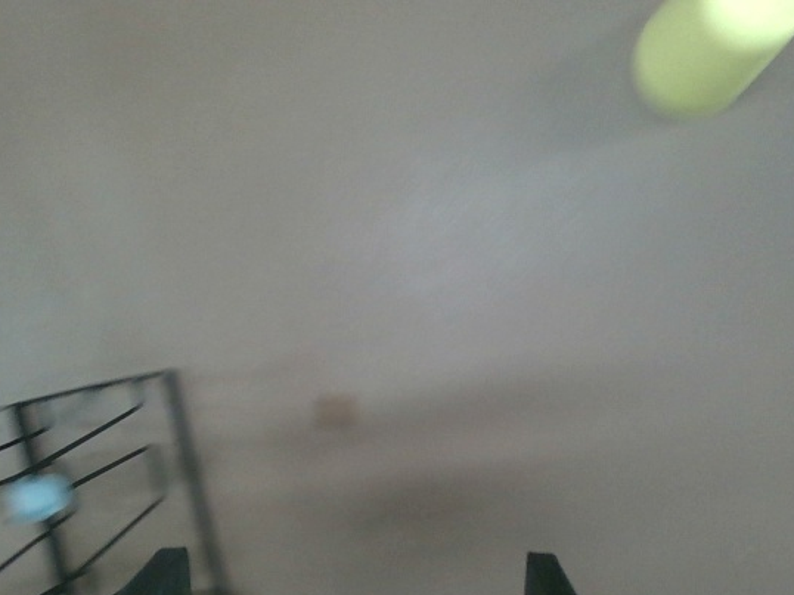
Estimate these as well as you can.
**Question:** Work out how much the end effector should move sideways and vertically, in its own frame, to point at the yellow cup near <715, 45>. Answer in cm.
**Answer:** To line the gripper up with the yellow cup near <715, 45> in its own frame, it should move 18.8 centimeters to the right and 21.5 centimeters up.

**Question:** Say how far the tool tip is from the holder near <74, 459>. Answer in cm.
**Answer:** From the end effector fingertips to the holder near <74, 459> it is 37.2 centimeters.

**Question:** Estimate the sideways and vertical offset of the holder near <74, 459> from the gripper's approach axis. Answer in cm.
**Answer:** The in-plane displacement from the gripper axis to the holder near <74, 459> amounts to 24.2 centimeters to the left and 5.3 centimeters down.

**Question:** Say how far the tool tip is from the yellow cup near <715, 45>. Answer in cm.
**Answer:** From the end effector fingertips to the yellow cup near <715, 45> it is 33.6 centimeters.

